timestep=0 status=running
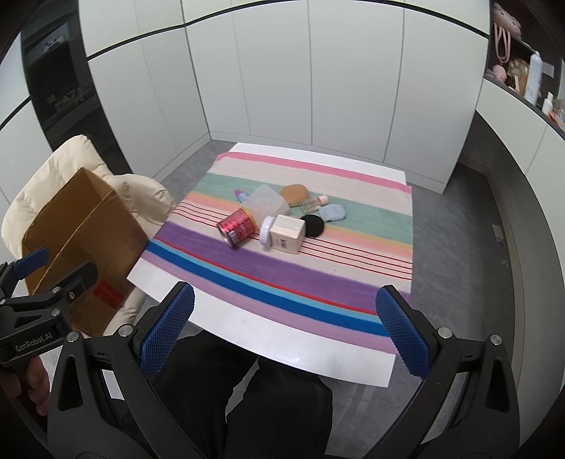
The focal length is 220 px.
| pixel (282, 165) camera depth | 23 in. |
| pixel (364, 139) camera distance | 45 in. |
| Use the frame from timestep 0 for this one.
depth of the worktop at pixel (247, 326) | 13 in. |
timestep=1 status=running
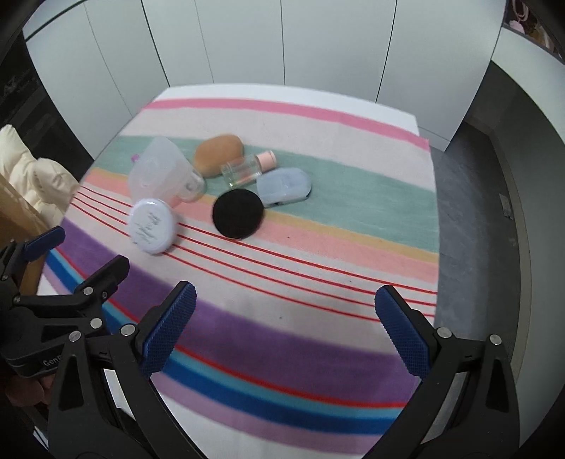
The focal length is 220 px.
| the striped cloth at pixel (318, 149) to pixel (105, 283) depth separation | 6 in. |
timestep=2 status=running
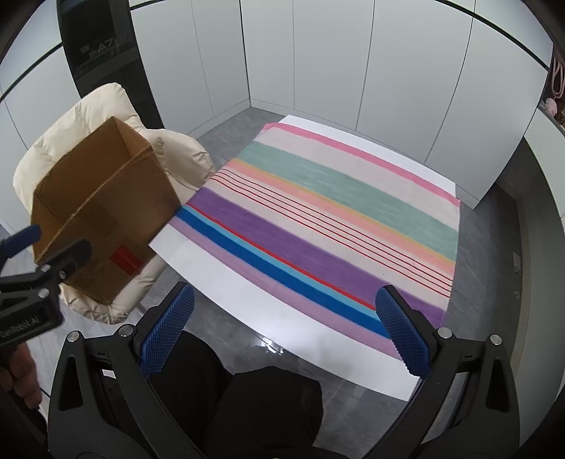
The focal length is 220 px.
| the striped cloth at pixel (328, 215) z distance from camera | 16 in. |
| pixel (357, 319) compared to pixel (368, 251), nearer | Pixel (357, 319). |
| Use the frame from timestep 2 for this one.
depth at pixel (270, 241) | 15 in. |
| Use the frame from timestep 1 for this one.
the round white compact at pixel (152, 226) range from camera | 7 in. |
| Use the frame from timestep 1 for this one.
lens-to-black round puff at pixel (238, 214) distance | 8 in. |
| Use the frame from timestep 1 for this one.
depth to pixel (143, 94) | 40 in. |
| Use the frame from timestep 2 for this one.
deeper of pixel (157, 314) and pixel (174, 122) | Pixel (174, 122). |
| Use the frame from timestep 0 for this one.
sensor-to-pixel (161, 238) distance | 18 in. |
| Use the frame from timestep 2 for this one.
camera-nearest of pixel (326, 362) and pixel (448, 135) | Pixel (326, 362). |
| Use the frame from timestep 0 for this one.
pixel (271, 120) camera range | 52 in. |
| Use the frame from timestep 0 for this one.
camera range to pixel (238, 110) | 54 in. |
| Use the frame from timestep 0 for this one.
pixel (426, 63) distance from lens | 25 in. |
